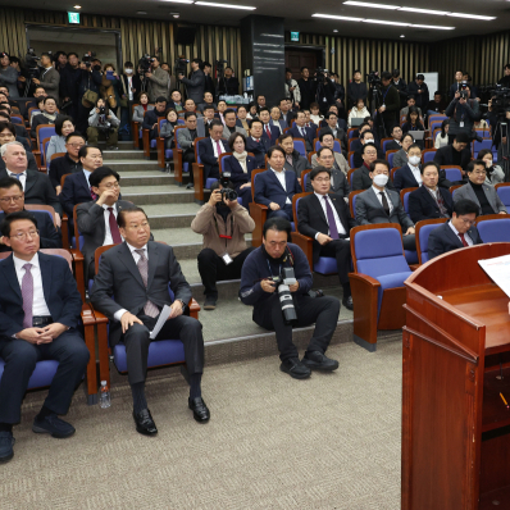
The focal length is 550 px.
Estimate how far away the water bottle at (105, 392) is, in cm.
291.2
